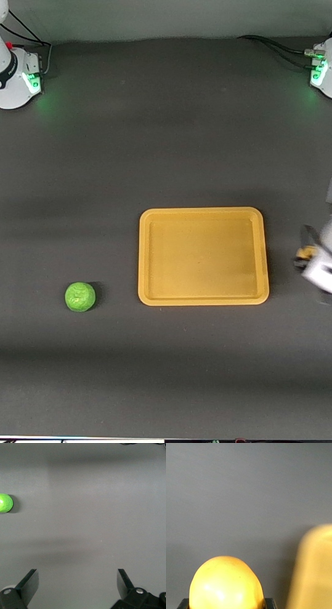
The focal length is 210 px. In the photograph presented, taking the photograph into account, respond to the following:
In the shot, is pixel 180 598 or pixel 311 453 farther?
pixel 180 598

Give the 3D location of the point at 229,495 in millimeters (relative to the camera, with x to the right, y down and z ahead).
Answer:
(-27, -41, 286)

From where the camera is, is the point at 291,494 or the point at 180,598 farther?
the point at 180,598

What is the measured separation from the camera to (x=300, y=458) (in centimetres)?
27.8

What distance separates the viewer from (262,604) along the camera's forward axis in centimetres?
15.0

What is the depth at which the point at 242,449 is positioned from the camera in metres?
0.28

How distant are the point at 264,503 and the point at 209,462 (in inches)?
3.67

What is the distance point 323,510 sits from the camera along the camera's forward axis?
0.928 ft

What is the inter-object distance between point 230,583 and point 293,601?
18.9cm

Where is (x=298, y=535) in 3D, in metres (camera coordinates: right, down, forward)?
(0.069, 0.014, 0.288)

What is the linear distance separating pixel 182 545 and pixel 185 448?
13.5cm

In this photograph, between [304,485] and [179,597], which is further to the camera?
[179,597]

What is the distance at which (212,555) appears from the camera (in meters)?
0.30

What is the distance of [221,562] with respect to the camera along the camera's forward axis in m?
0.15

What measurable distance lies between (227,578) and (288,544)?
16.4 centimetres

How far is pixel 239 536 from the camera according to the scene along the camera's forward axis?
29.2 centimetres

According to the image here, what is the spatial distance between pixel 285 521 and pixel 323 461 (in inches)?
3.60

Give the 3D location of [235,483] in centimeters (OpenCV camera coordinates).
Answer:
(-1.9, -5.7, 28.4)

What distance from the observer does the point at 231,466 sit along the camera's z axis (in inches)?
11.10

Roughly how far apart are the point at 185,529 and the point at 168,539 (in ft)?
0.10

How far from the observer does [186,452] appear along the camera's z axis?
282 millimetres
